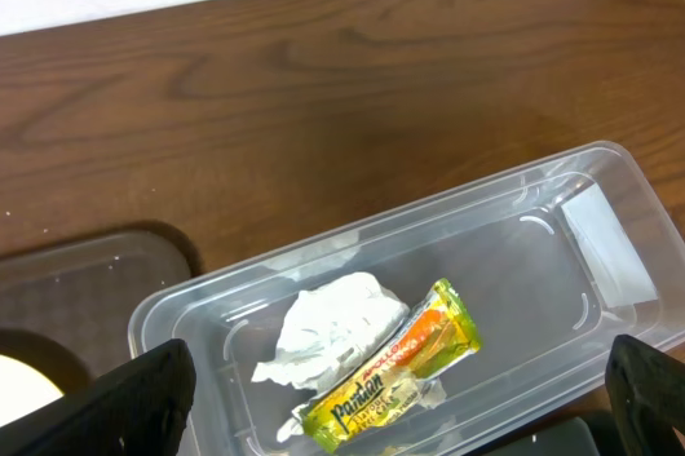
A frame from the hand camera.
Say the depth of the tissue at (332,328).
11.4 in.
From the tips of the fingers, how far forward along the approach axis is the snack wrapper at (389,371)?
5.6 in.
Tell me the sideways offset of the snack wrapper at (389,371) relative to the end effector.
0.1 in to the left.
Is the target, the tissue at (332,328), left or right of where the fingers are?
Left.
